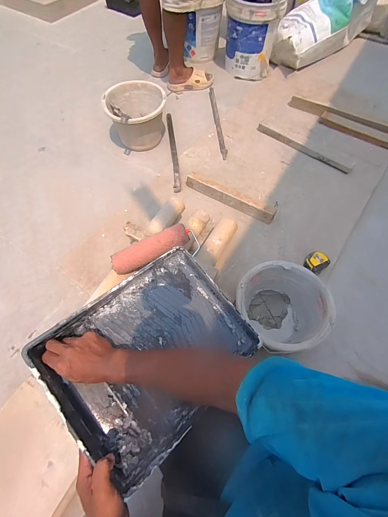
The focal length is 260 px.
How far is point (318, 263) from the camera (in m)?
0.888
